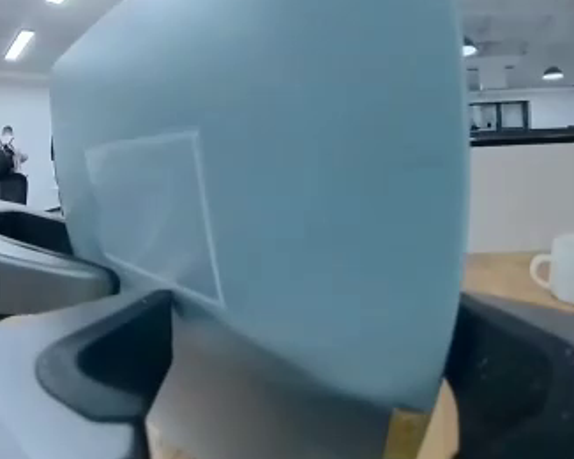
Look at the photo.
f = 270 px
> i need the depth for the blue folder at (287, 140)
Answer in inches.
About 2.0 in from the camera.
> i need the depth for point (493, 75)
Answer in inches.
About 160.8 in from the camera.
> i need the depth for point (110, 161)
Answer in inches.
About 3.6 in from the camera.
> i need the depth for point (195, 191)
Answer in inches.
About 2.7 in from the camera.
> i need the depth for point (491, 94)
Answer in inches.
About 171.7 in from the camera.
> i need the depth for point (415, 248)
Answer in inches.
About 1.8 in from the camera.
